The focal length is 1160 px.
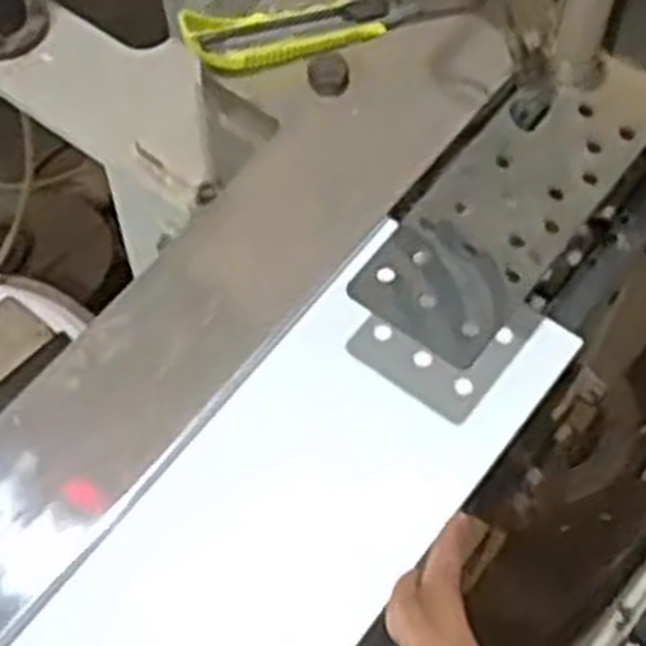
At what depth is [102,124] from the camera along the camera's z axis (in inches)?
44.15

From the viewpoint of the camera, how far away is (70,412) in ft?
2.098

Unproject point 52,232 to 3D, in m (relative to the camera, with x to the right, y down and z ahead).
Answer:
(-0.386, -0.130, 1.649)

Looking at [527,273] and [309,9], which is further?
[309,9]

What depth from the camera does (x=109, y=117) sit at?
111.6 centimetres

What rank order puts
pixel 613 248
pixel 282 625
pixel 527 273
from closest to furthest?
pixel 527 273 < pixel 613 248 < pixel 282 625

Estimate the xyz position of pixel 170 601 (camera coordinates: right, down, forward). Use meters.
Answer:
(-0.112, 0.205, 0.848)

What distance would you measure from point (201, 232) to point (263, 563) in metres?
0.297

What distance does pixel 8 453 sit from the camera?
0.630 m

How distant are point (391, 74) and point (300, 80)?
6.4 centimetres

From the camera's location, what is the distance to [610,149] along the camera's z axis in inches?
26.19

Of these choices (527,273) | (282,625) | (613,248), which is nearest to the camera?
(527,273)

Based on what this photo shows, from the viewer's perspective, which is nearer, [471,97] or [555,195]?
[555,195]

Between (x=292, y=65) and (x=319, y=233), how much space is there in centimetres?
11.0

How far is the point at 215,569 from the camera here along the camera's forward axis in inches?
33.85

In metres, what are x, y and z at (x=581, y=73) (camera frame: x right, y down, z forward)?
(0.152, -0.147, 0.684)

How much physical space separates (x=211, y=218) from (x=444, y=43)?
0.203m

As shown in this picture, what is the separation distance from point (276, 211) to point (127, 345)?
12.6cm

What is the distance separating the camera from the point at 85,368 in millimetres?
650

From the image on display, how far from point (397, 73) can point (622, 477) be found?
3.222ft

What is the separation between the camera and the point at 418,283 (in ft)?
2.030

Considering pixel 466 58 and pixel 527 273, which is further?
pixel 466 58

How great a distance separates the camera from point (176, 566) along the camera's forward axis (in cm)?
85.1
